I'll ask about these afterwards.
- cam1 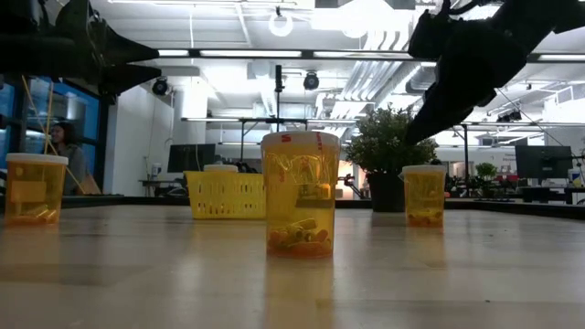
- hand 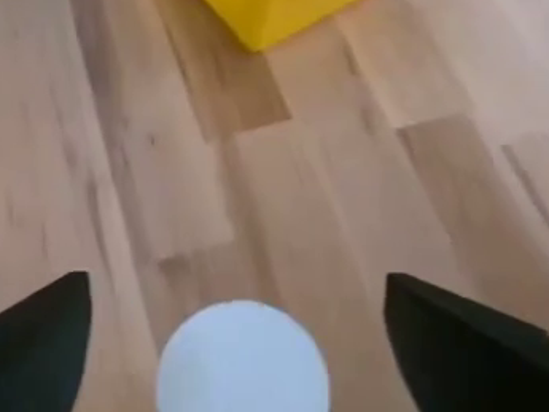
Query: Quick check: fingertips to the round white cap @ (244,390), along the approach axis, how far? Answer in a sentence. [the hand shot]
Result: The forward offset of the round white cap @ (244,390) from the gripper's fingertips along the tool axis is 0.4 inches.
